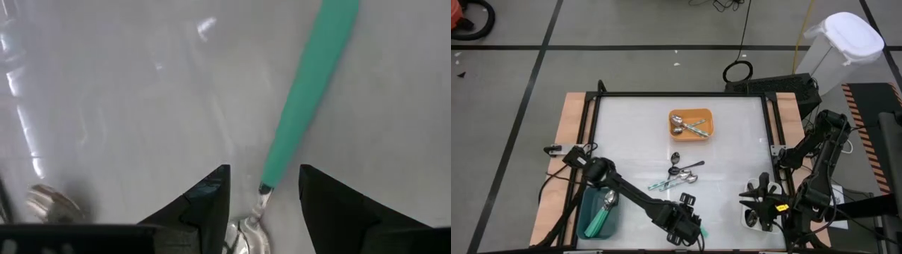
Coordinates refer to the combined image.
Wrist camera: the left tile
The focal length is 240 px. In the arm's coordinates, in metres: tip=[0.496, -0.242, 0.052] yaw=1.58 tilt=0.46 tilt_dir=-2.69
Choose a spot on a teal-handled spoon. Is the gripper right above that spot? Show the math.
Teal-handled spoon: pixel (307, 97)
Spot straight below the gripper: (271, 172)
Offset right in the image: about 0.021 m
Offset up in the image: about 0.043 m
Image right, in the arm's axes = (cos(yaw), sin(yaw)) = (cos(1.58), sin(1.58)) = (-0.009, 1.000)
Image up, in the arm's axes = (-sin(yaw), cos(yaw)) = (-1.000, -0.009)
Move = offset right * image right + offset up * image up = 0.021 * (-0.009, 1.000) + 0.043 * (-1.000, -0.009) = (-0.043, 0.021) m
Target = tip + move = (0.496, -0.242) + (-0.043, 0.021) = (0.453, -0.221) m
Distance to move = sqrt((-0.043)^2 + 0.021^2) = 0.048 m
Lined up (within 0.02 m)? 0.048 >= 0.02, so no
